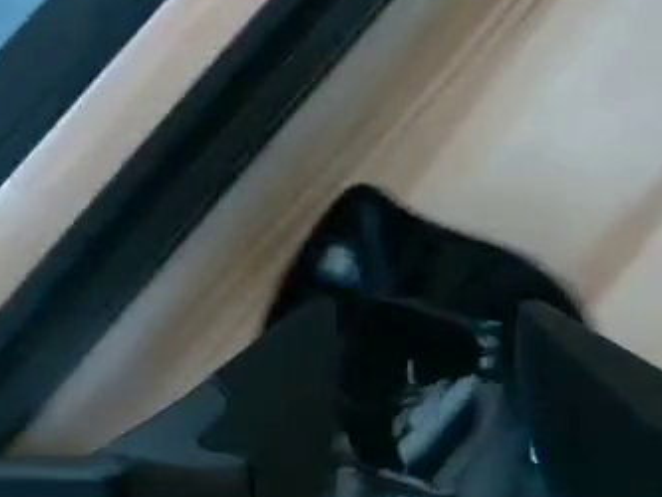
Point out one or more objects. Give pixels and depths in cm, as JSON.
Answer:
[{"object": "black mini plate", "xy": [416, 265], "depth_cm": 15.9}]

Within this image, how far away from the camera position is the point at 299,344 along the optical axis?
0.09 m

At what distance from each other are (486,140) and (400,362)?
0.203ft

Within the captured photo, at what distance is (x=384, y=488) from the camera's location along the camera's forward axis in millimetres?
156

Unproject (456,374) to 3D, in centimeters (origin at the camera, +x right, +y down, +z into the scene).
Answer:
(3.1, 3.1, 15.7)

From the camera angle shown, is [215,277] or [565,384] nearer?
[565,384]

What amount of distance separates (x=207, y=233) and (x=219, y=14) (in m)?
0.05

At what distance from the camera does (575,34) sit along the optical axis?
16.5cm

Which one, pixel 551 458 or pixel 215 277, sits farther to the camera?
pixel 215 277

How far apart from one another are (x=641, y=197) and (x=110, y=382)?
0.15 metres

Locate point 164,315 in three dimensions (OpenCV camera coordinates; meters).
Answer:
(-0.042, 0.017, 0.169)

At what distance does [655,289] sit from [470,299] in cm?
5.3

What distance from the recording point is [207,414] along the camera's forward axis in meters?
0.07

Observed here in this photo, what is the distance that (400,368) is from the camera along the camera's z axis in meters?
0.16

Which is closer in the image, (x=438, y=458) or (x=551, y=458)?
(x=551, y=458)

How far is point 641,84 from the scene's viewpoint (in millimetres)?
165

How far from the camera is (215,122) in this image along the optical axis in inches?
6.25

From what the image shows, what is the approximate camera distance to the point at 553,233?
167mm
